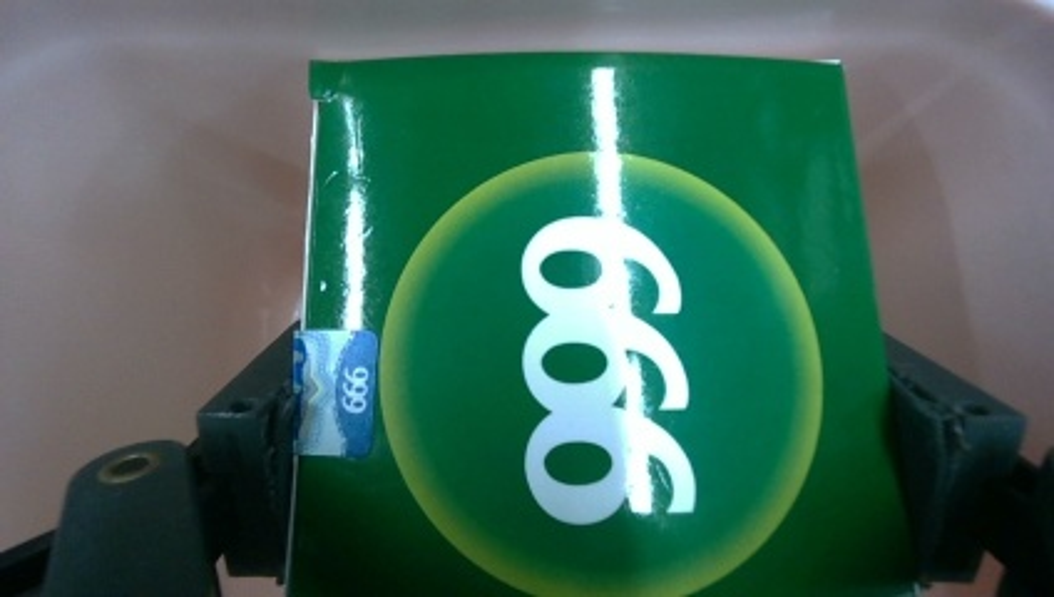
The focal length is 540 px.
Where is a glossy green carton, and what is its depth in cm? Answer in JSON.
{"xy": [590, 267], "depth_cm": 7.4}
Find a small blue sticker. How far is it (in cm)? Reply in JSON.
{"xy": [334, 354], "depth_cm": 7.2}
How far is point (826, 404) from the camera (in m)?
0.071
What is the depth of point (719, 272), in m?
0.074
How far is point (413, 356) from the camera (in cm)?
7.2
